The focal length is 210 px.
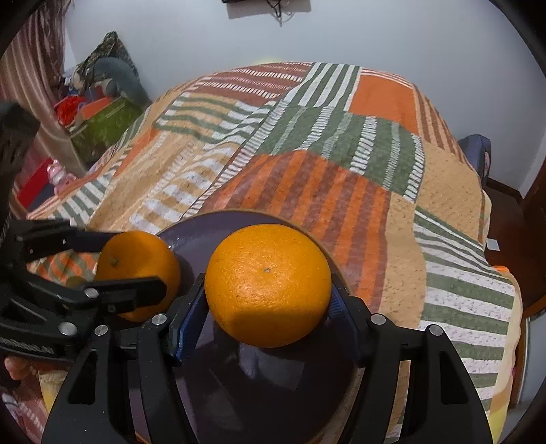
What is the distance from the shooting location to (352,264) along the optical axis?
0.470 ft

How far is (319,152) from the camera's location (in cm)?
20.5

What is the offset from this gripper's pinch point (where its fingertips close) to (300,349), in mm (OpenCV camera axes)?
(19, 37, -20)

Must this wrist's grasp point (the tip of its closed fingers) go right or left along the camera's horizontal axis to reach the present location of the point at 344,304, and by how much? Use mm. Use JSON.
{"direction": "right", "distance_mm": 32}

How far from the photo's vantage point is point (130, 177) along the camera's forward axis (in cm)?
23.4

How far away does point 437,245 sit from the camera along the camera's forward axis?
0.501 ft

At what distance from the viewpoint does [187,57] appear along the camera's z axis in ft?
2.869

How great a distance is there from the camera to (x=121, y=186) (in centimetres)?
22.7

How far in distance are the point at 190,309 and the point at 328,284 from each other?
6.3 cm

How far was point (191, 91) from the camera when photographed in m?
0.319

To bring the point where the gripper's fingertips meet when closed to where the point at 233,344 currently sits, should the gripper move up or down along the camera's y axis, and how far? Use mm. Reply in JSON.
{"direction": "down", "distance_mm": 39}

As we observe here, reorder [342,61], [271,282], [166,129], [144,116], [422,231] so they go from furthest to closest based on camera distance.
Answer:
[342,61] > [144,116] > [166,129] > [422,231] > [271,282]

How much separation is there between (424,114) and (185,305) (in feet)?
1.384

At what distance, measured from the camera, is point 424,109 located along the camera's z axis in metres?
0.258

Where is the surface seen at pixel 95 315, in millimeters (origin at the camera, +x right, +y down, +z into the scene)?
(-77, 40, 65)

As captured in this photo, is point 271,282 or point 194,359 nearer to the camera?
point 271,282

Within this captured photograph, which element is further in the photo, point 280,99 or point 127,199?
point 280,99

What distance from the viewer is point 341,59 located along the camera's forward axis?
2.450 ft

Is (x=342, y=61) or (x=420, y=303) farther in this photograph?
(x=342, y=61)

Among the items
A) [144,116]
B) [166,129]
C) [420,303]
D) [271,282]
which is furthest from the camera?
[144,116]

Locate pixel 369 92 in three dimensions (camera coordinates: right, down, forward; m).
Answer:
(0.177, -0.232, 0.281)

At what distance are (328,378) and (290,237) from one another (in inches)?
3.39

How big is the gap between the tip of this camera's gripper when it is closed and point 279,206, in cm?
9.0

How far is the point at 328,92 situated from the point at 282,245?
0.319m

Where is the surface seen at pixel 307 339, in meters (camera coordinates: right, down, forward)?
(0.024, 0.068, 0.112)

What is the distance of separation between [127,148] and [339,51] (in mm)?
1005
